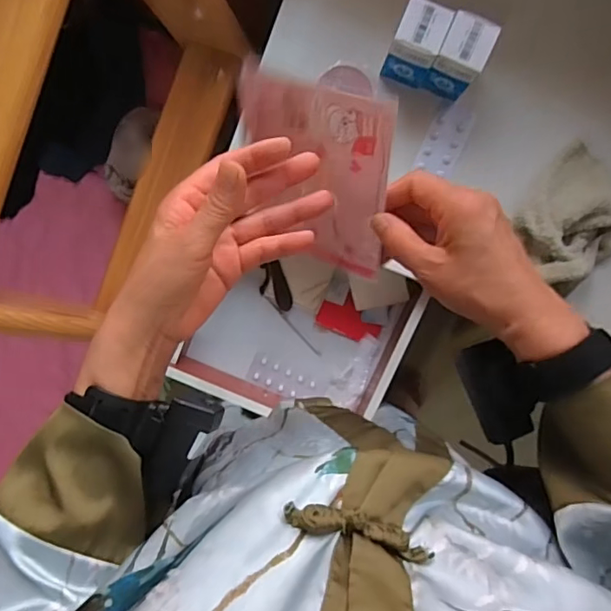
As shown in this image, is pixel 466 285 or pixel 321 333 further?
pixel 321 333

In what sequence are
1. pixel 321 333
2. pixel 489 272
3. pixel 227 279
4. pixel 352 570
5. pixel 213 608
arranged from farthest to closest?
pixel 321 333, pixel 227 279, pixel 489 272, pixel 352 570, pixel 213 608

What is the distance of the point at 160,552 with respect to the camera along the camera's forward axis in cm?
26.3

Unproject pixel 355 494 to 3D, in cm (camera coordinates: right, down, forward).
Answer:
(2.8, 11.0, 30.2)

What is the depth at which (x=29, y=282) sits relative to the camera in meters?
0.87

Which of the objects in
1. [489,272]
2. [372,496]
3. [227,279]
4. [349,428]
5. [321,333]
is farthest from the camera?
[321,333]

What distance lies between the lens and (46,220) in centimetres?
86.5

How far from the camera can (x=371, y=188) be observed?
0.38 meters

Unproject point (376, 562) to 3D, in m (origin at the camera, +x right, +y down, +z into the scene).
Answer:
(0.036, 0.135, 0.270)

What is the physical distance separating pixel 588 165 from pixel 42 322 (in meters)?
0.59

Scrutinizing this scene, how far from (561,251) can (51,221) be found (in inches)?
29.64

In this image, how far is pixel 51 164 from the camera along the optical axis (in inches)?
33.50

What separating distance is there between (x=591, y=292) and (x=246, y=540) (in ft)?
1.74

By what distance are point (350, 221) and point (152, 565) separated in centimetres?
26.6

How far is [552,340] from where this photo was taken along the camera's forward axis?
322 millimetres

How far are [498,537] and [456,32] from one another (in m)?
0.46

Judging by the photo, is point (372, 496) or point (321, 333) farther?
point (321, 333)

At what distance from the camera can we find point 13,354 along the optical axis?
2.937 ft

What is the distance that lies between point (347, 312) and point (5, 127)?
44.2cm

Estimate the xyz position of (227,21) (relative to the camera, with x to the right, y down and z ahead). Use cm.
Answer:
(-8.7, -30.9, 60.1)

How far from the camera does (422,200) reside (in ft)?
1.17

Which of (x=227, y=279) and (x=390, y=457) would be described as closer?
(x=390, y=457)

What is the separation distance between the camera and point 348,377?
72.2 centimetres
